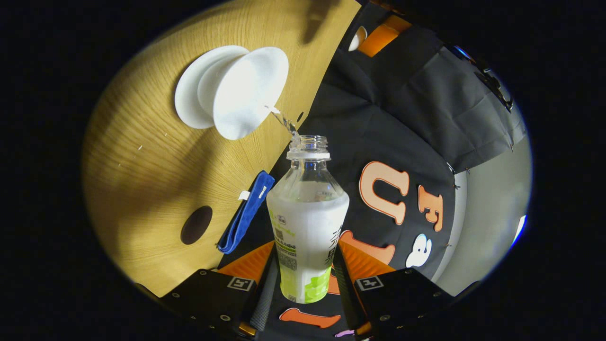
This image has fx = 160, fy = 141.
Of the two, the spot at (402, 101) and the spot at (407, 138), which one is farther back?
The spot at (407, 138).
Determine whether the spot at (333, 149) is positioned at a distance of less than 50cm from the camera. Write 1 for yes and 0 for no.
0
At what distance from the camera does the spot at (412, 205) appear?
60.3cm.
